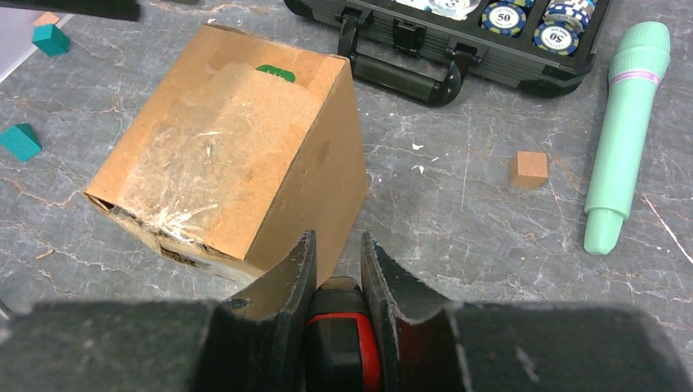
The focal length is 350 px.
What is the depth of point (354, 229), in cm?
33.5
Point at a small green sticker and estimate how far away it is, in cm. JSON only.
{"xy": [268, 69], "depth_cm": 18.4}
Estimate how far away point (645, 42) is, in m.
0.327
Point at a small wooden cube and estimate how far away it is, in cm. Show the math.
Pixel: (530, 162)
Edges: (528, 152), (528, 187)
Span in pixels = 187 - 152 = 35 px
Actual span: about 3.2 cm
Distance from the camera = focal length * actual span / span in pixels = 350 * 3.2 / 35 = 32.0 cm
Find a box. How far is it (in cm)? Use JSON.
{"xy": [232, 171], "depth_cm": 16.5}
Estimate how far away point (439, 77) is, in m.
0.377
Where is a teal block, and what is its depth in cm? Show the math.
Pixel: (51, 40)
Edges: (40, 50), (61, 30)
Span in pixels = sqrt((61 - 40)^2 + (50 - 30)^2) = 29 px
Actual span: about 3.6 cm
Distance from the camera = focal length * actual span / span in pixels = 350 * 3.6 / 29 = 43.4 cm
